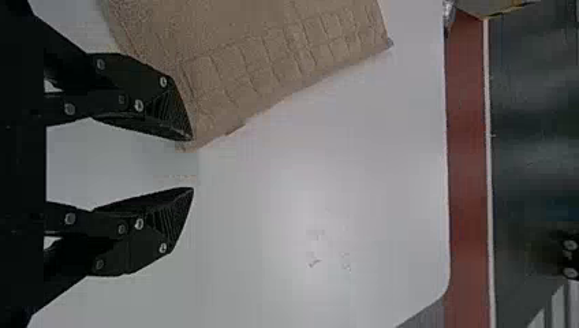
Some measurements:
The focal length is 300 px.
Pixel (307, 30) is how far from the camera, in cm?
33.7 cm

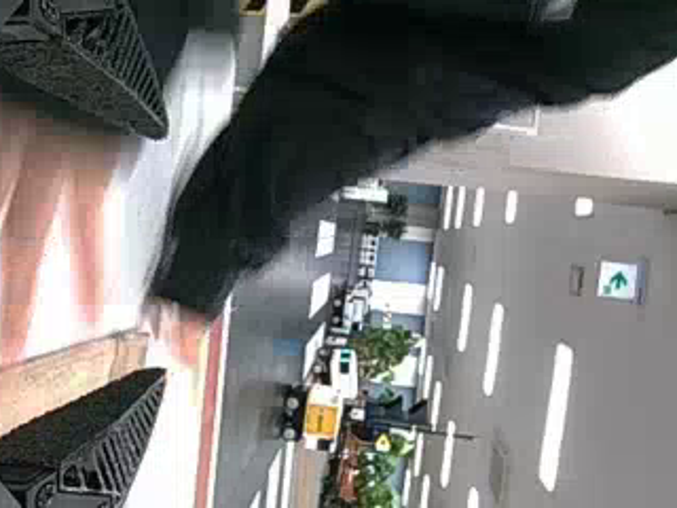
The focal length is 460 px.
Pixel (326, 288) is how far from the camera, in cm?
837.8 cm

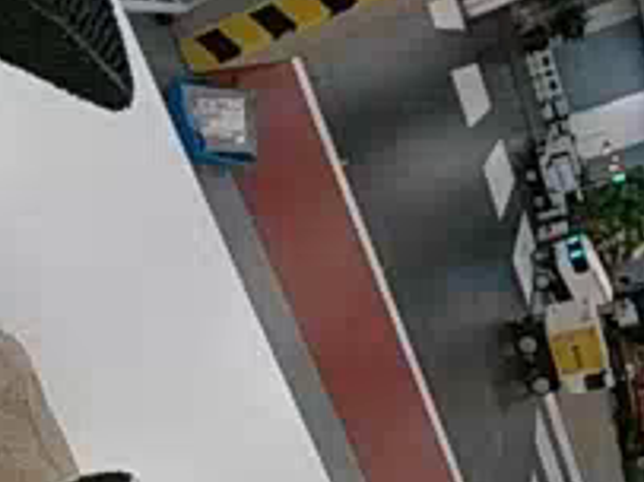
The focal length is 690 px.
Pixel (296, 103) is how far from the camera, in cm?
284.6 cm

